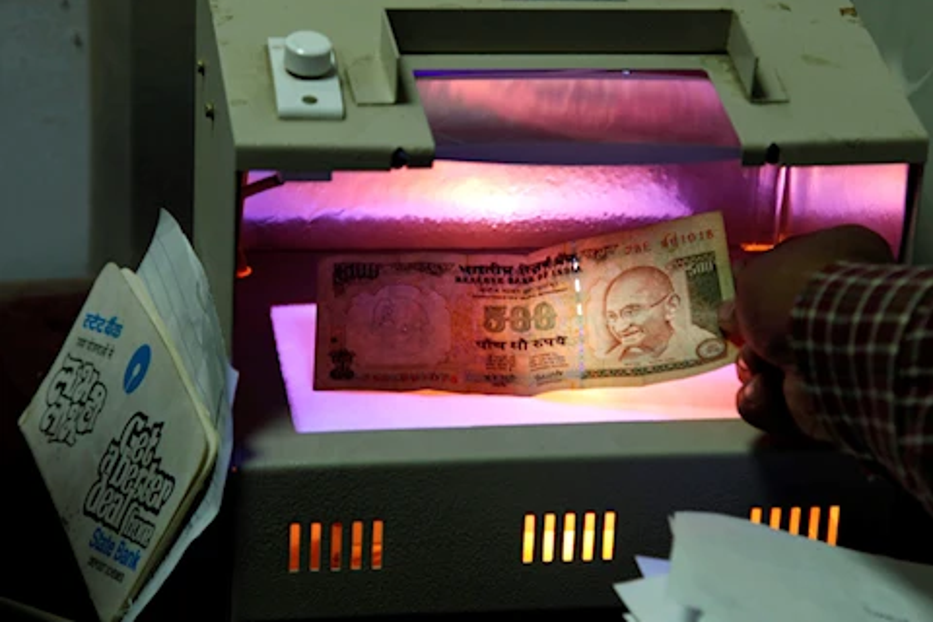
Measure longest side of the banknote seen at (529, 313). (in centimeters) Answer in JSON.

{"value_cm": 16.3}

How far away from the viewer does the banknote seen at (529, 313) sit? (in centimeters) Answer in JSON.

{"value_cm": 98.3}

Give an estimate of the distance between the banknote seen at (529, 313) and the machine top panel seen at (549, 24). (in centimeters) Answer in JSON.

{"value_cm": 11.5}

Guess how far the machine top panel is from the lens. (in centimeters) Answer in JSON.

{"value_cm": 95.4}

